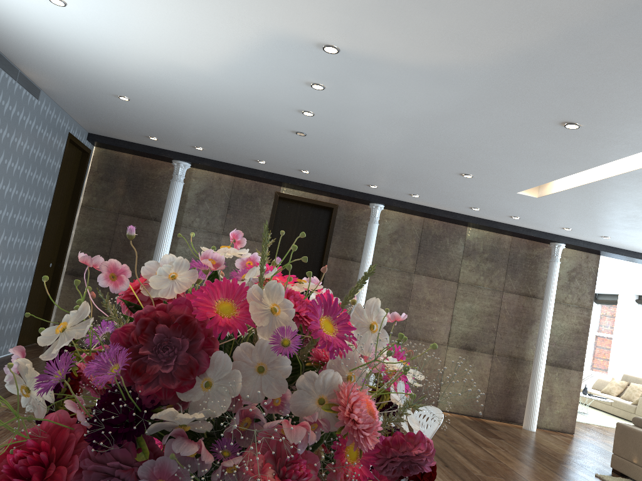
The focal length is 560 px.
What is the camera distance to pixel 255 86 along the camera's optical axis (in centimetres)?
463

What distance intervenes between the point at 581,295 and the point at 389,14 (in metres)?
7.34

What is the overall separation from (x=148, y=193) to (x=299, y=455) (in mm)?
8110

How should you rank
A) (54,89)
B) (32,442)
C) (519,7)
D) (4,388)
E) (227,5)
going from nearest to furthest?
(32,442), (519,7), (227,5), (4,388), (54,89)

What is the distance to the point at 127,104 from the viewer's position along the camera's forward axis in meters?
5.94

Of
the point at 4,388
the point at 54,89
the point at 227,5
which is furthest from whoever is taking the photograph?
the point at 54,89

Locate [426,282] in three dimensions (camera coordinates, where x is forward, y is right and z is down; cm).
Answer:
(866, 164, 66)

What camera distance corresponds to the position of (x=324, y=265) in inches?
333

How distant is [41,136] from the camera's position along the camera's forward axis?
6235mm

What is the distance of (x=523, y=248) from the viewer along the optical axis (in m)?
8.90

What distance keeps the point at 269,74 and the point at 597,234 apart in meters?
5.79

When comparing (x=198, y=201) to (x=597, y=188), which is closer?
(x=597, y=188)

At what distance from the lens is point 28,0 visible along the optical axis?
3.81 m

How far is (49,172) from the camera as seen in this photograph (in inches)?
263

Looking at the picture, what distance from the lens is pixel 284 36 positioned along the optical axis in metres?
3.60

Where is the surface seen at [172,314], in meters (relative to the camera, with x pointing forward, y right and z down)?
(0.59, -0.16, 0.08)

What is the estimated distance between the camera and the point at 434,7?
292cm

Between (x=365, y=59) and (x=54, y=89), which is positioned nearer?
(x=365, y=59)

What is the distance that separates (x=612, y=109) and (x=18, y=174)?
558 cm

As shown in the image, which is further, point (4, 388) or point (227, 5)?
point (4, 388)

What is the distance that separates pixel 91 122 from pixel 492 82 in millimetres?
5313

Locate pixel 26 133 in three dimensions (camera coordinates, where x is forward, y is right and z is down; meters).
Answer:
(5.86, -3.10, -1.13)

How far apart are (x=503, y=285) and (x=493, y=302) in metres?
0.32
